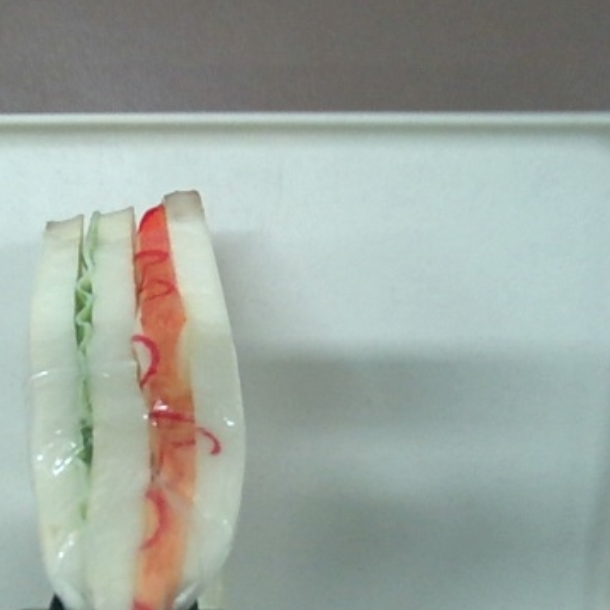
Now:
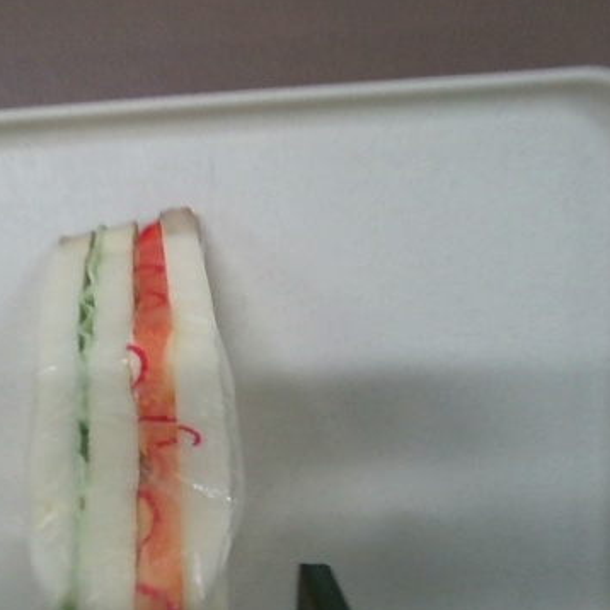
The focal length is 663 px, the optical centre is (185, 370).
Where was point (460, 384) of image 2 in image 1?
[482, 381]
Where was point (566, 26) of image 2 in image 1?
[603, 73]
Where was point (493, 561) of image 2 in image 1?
[495, 535]
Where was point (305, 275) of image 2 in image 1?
[355, 277]
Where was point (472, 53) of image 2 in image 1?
[519, 91]
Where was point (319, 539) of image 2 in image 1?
[347, 507]
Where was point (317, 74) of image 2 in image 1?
[381, 99]
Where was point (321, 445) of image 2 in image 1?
[356, 426]
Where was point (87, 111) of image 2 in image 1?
[174, 118]
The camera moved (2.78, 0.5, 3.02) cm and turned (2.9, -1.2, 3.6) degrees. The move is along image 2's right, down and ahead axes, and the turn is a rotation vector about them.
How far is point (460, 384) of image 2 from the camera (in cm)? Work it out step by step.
Same point in image 1: (482, 381)
Lens distortion: small
With the camera's turn undone = (482, 381) rotated by (-2.9, 1.2, -3.6) degrees = (500, 396)
Shift in x = 500 - 460 = 40 px
Pixels from centre = 500 - 185 = 315 px
Depth = (focal length × move right - pixels from centre × move ahead) / shift = (663 × 2.78 - 315 × 3.02) / 40 = (1843.14 - 951.3) / 40 = 891.84 / 40 = 22.3 cm
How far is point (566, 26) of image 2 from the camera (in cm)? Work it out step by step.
Same point in image 1: (603, 73)
Lens distortion: small
With the camera's turn undone = (603, 73) rotated by (-2.9, 1.2, -3.6) degrees = (595, 83)
Shift in y = 83 - 26 = 57 px
Pixels from centre = 83 - 370 = -287 px
Depth = (focal length × move down - pixels from centre × move ahead) / shift = (663 × 0.5 - (-287) × 3.02) / 57 = (331.5 - (-866.74)) / 57 = 1198.24 / 57 = 21.0 cm
